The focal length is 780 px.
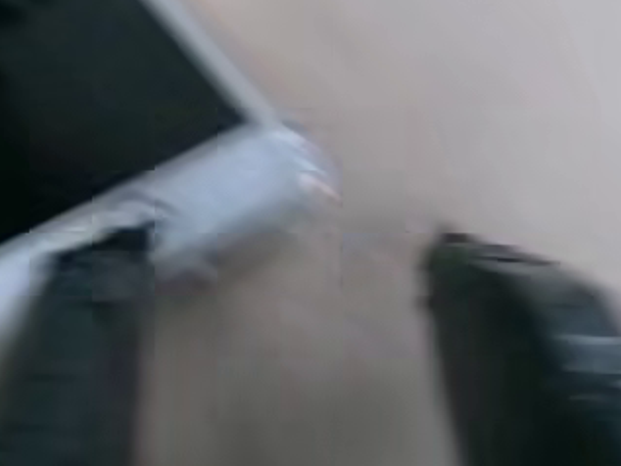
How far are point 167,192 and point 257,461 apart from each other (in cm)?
4.0

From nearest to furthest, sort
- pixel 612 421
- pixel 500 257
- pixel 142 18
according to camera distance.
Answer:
pixel 612 421
pixel 500 257
pixel 142 18

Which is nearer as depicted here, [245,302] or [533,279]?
[533,279]

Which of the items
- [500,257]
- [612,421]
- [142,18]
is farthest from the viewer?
[142,18]

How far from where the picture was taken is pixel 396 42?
0.438ft

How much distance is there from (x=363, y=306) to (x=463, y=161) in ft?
0.098

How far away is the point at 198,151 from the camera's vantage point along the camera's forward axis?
11.4cm

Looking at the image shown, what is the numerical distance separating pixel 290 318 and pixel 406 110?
0.041 m

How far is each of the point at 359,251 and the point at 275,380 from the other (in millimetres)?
24

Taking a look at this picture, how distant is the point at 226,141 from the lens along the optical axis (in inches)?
4.54

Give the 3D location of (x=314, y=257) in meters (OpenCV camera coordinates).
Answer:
(0.000, 0.003, 0.111)

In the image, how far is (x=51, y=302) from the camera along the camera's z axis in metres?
0.071

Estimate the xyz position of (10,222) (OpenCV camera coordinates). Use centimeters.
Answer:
(-4.3, -0.1, 10.6)

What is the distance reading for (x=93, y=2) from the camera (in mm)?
131

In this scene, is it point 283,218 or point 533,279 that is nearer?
point 533,279

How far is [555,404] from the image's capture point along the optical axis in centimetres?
6.9

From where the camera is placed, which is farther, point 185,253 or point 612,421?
point 185,253

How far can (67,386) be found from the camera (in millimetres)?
61

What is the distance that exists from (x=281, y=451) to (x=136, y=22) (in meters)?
0.076

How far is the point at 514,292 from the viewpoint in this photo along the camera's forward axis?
8.0 centimetres

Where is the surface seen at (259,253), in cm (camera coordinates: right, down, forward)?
(-0.7, 0.3, 11.1)

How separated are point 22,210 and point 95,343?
0.156 feet

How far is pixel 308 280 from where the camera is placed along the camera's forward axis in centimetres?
10.9
